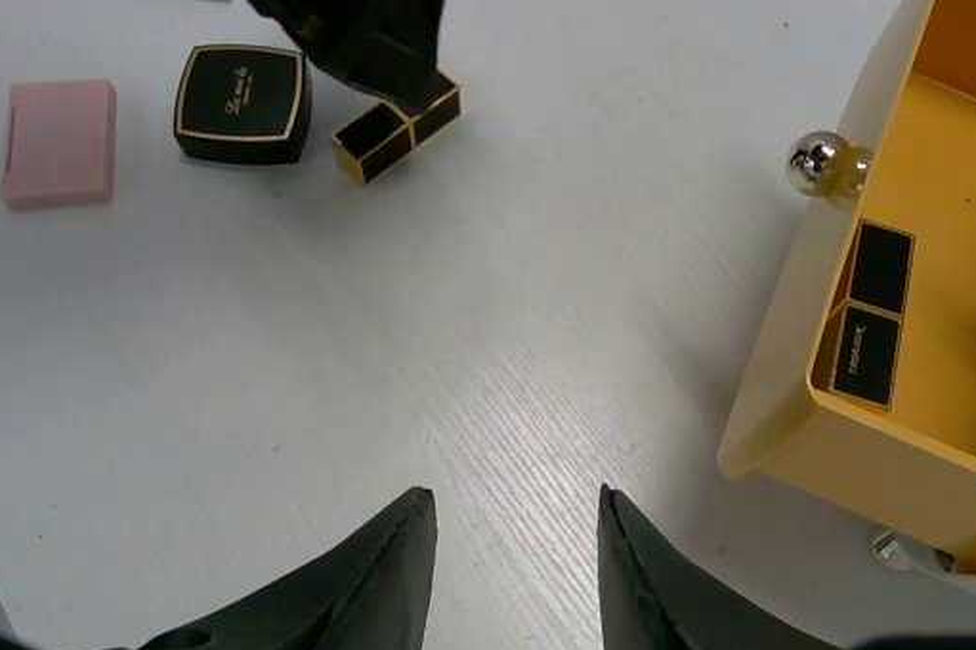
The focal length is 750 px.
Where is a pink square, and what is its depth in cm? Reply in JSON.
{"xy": [60, 121], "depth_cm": 39.8}
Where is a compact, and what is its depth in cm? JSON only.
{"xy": [243, 111], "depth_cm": 39.7}
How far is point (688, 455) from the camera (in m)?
0.372
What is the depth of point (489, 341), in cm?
38.5
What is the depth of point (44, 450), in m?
0.349
